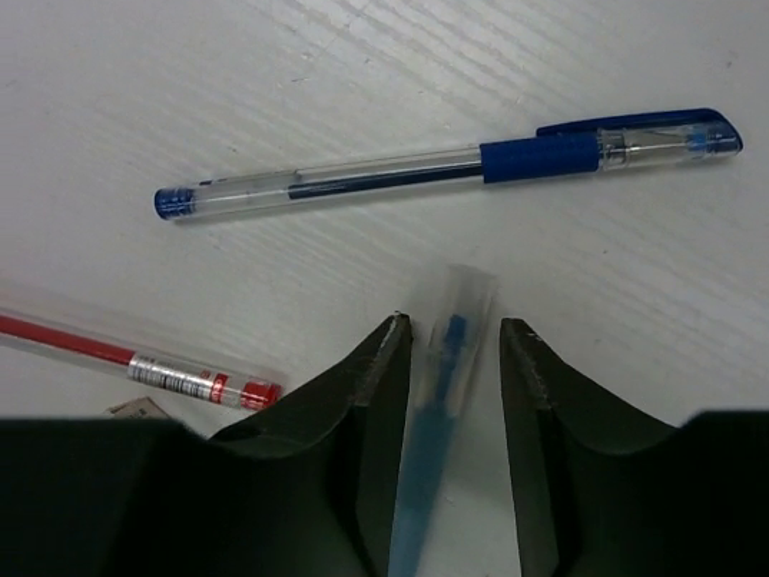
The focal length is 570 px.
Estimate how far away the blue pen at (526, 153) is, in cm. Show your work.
True span: about 14.7 cm
Endpoints: (155, 194), (736, 130)
Span in the image = sqrt((736 - 155)^2 + (194 - 130)^2) = 585 px
Distance = focal length * true span / span in the image = 570 * 14.7 / 585 = 14.3 cm
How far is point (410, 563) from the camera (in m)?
0.156
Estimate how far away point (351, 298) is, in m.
0.150
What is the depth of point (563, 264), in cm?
14.9
